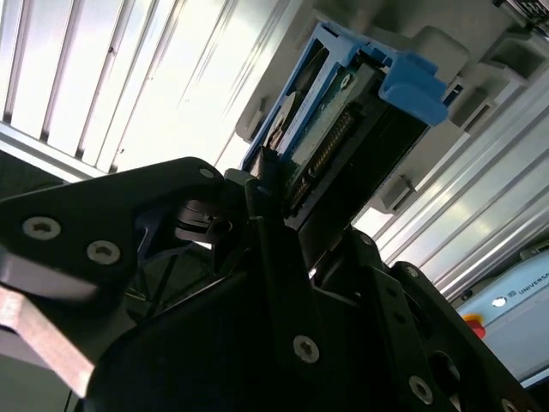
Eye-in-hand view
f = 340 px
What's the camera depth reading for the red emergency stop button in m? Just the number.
0.444
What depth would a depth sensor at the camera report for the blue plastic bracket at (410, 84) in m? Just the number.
0.093
